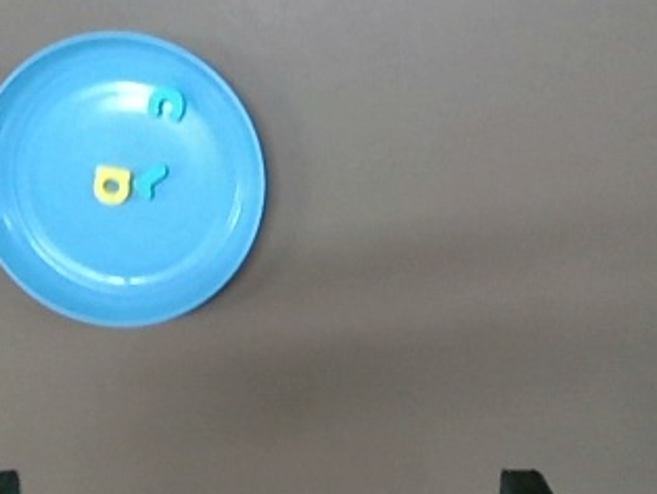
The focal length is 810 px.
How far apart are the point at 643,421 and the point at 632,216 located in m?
0.149

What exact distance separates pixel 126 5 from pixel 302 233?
19.6cm

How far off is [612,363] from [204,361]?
11.38 inches

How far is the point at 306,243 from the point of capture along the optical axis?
0.567 m

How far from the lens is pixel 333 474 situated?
0.603 meters

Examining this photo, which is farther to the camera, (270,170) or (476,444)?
(476,444)

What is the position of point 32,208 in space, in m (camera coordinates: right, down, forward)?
(-0.205, -0.027, 0.557)

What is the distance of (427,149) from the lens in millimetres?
553

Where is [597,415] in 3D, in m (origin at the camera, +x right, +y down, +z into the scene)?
(0.191, 0.119, 0.591)

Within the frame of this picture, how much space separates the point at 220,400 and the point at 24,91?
25.6cm

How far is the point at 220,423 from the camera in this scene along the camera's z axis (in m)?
0.596

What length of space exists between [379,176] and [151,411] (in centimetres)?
23.6

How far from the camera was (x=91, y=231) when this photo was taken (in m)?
0.560

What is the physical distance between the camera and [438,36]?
537mm

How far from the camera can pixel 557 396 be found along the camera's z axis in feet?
1.931

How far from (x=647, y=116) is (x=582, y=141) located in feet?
0.153

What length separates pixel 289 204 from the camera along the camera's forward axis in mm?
562

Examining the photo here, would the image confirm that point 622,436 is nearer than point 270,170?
No

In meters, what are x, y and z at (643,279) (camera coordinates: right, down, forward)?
(0.219, 0.022, 0.570)

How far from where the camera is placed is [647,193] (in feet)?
1.830
